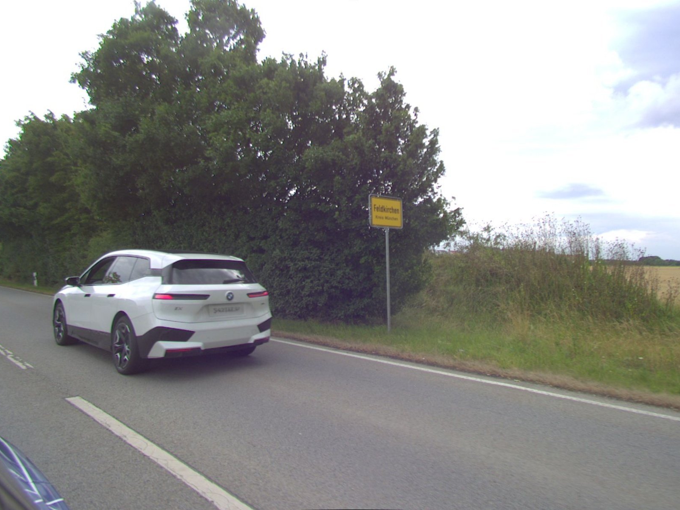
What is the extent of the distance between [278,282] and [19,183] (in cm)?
2545

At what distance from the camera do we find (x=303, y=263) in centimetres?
1110

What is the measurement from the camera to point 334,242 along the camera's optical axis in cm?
1107

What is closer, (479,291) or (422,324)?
(422,324)

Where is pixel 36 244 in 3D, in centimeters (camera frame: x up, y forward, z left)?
(63, 2720, 1888)

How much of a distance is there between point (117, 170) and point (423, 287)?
10586mm

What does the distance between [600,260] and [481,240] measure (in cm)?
379

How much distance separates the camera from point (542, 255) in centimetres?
1288

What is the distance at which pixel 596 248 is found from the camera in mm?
13593

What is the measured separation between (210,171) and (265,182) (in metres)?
1.55

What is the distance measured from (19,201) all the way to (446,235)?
77.8ft

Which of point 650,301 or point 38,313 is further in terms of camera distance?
point 38,313

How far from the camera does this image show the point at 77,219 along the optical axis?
2202 centimetres

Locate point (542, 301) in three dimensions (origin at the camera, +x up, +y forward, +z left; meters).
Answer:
(-1.35, 12.38, -6.04)

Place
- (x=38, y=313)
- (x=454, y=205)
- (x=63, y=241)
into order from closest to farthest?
(x=454, y=205)
(x=38, y=313)
(x=63, y=241)

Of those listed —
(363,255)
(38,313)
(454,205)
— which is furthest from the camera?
(38,313)

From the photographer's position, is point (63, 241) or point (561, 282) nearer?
point (561, 282)

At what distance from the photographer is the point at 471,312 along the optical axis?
40.9ft

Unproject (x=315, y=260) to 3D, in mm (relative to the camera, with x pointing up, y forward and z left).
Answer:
(-136, 10843, 601)

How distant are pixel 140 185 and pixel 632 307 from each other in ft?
52.2

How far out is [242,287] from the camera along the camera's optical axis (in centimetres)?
472

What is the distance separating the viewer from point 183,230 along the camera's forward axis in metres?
14.1

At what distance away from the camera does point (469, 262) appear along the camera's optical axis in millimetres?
14429
